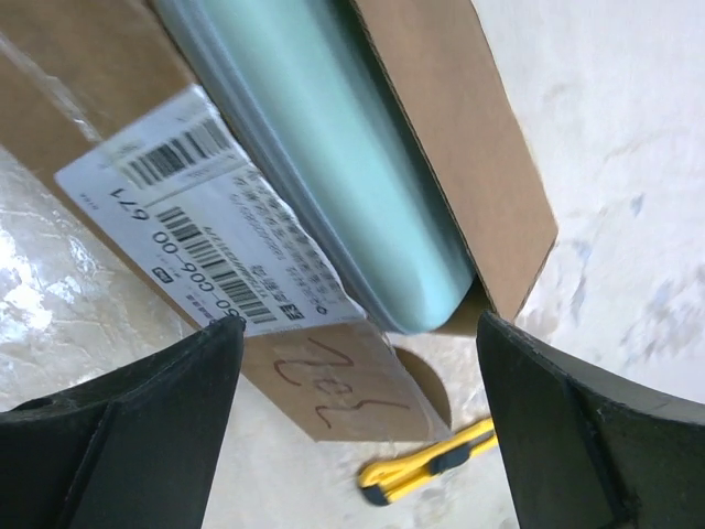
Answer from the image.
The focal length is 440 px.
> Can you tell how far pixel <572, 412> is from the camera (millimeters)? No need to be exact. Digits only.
81
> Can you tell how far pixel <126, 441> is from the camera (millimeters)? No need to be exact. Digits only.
77
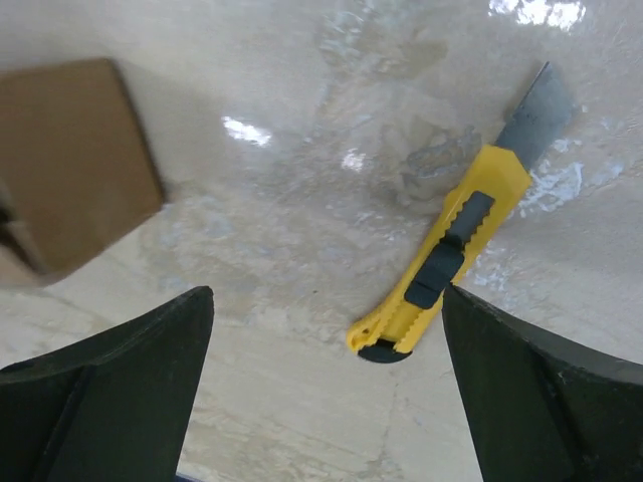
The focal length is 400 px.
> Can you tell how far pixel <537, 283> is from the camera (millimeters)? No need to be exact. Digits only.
180
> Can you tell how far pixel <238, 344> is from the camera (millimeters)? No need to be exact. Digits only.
248
